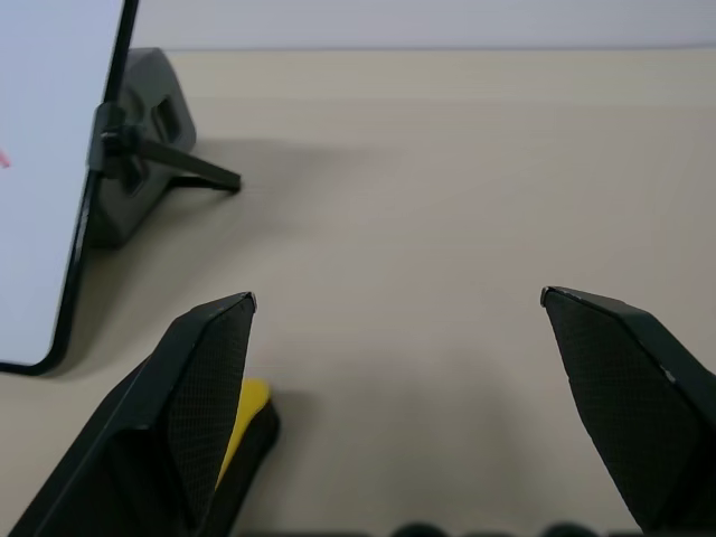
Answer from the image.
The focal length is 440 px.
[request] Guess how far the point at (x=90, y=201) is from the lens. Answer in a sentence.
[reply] The point at (x=90, y=201) appears at a camera distance of 18.8 cm.
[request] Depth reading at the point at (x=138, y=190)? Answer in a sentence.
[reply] From the lens, the point at (x=138, y=190) is about 24.7 cm away.
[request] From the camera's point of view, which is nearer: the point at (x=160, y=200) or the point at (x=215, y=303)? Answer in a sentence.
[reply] For the point at (x=160, y=200) versus the point at (x=215, y=303), closer to the camera is the point at (x=215, y=303).
